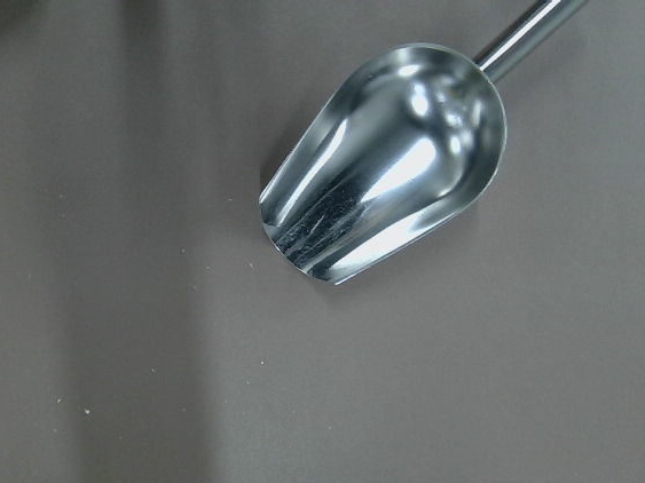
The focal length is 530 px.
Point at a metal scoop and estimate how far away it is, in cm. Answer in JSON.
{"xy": [404, 145], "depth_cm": 30.3}
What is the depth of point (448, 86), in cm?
29.3
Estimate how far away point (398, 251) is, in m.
0.332
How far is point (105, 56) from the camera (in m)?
0.323
